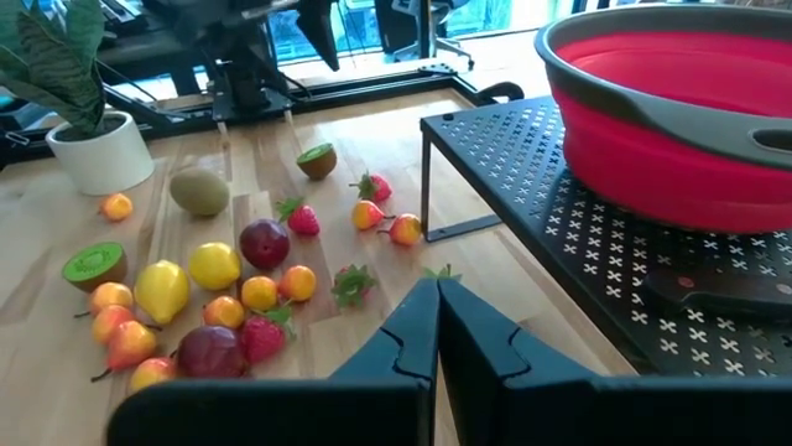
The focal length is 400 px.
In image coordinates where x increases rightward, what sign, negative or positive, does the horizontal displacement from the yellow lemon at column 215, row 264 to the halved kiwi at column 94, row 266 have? Negative
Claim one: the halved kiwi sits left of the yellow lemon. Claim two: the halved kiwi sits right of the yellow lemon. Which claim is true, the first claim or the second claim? The first claim
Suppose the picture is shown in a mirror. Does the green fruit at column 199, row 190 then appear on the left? No
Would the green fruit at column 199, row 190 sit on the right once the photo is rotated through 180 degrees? Yes
